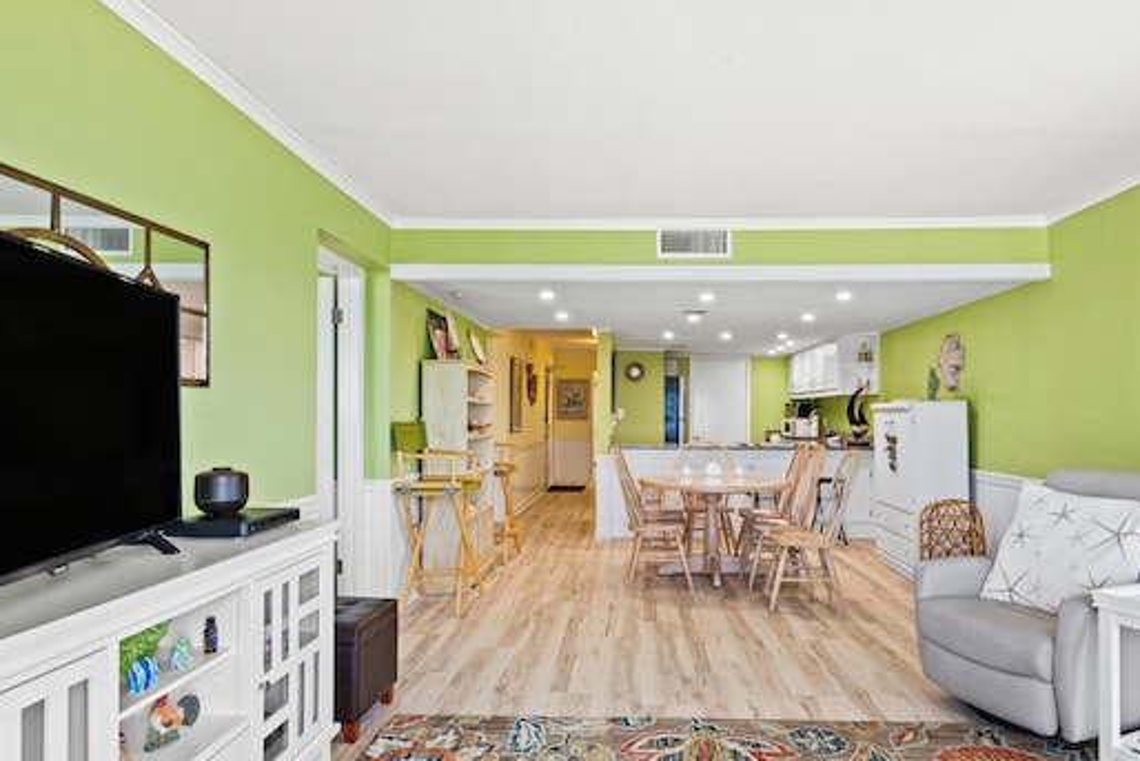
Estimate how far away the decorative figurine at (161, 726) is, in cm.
169.0
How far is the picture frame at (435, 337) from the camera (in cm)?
509.4
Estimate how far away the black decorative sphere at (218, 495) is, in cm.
208.0
